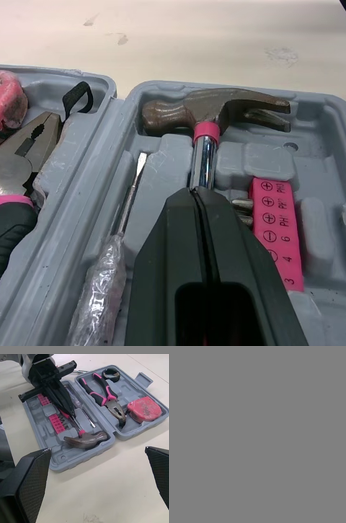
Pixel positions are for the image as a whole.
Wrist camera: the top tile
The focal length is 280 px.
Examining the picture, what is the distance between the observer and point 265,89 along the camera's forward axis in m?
0.152

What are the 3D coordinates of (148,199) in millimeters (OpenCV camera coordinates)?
(-10, 10, 109)

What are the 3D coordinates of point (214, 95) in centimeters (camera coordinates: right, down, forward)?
(2.1, -4.1, 14.8)

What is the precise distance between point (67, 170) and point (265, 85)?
13.2cm

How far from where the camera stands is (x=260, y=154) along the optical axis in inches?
4.74

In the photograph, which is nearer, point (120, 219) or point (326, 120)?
point (120, 219)

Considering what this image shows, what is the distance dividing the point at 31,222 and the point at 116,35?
19.1cm

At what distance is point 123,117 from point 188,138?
34 millimetres

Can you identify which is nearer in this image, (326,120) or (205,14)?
(326,120)

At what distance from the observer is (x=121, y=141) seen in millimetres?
126

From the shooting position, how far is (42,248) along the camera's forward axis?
95 mm

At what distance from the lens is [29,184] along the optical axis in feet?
0.400

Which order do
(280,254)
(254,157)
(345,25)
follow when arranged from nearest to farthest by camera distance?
(280,254) < (254,157) < (345,25)

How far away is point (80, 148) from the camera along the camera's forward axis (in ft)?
0.416

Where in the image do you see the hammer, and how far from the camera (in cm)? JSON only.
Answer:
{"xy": [205, 144], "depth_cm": 12.7}

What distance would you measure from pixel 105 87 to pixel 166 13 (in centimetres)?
14.7

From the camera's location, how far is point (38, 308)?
0.269 ft

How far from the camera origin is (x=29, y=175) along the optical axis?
0.397ft
